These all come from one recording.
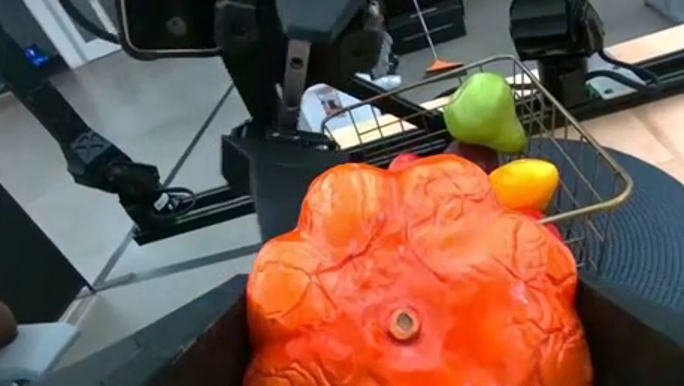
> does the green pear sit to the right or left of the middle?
right
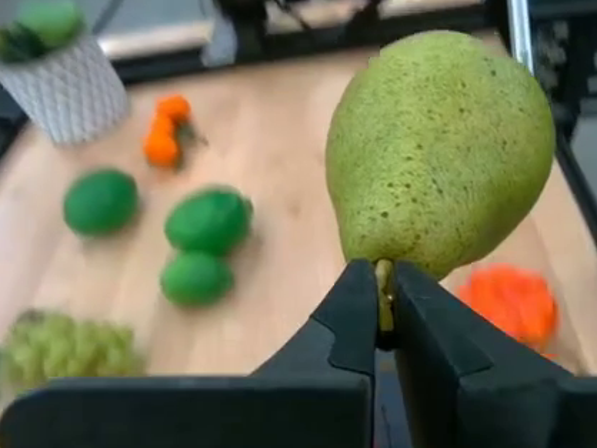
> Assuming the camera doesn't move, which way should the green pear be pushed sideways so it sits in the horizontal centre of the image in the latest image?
left
